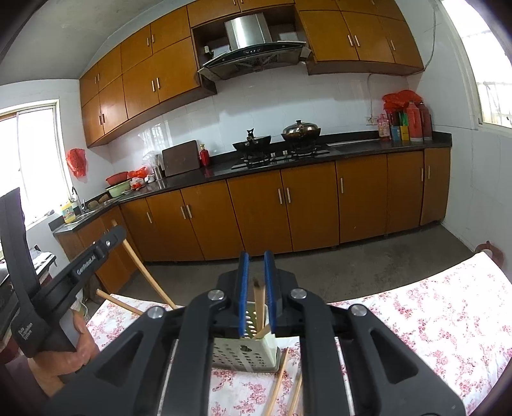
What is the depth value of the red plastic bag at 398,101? About 120.4 centimeters
